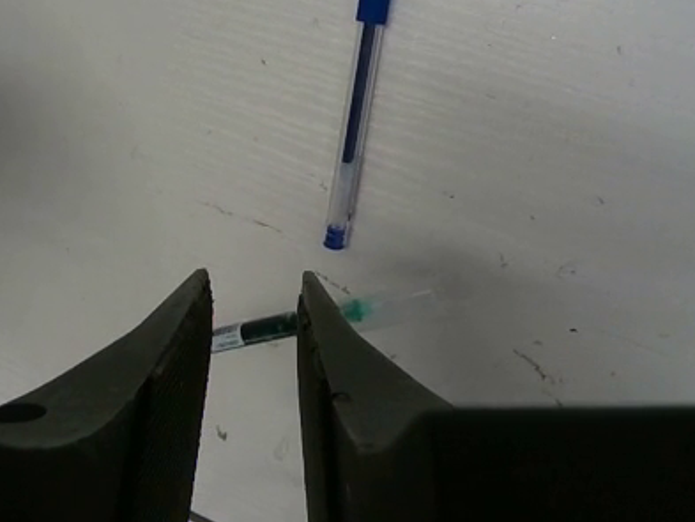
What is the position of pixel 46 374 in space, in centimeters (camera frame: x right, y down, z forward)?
(-14.7, 5.6, 33.2)

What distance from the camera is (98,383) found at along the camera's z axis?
8.6 centimetres

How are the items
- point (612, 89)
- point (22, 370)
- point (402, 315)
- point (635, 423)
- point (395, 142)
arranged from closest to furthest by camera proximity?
point (635, 423)
point (612, 89)
point (395, 142)
point (402, 315)
point (22, 370)

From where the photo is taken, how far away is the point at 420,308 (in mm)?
270

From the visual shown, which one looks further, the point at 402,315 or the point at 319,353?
the point at 402,315

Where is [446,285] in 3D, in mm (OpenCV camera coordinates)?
(36, 9, 264)

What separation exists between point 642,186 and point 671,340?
0.06 metres

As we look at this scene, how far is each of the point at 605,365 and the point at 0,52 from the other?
270 mm

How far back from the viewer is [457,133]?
0.24 m

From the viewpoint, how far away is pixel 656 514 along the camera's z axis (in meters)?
0.03

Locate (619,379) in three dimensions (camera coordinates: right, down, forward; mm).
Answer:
(97, 42, 261)

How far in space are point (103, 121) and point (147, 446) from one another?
0.22m

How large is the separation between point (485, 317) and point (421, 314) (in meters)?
0.02

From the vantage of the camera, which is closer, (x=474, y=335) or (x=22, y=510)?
(x=22, y=510)

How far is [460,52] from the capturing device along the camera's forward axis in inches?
9.17

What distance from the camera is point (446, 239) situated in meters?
0.26

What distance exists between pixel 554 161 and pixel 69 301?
0.713ft

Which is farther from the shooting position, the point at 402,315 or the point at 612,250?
the point at 402,315

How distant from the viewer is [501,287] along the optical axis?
0.851 ft

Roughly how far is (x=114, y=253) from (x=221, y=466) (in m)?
0.11

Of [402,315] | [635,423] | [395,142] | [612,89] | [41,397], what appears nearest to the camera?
[635,423]

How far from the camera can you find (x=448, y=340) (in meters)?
0.27

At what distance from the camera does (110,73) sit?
0.27 meters
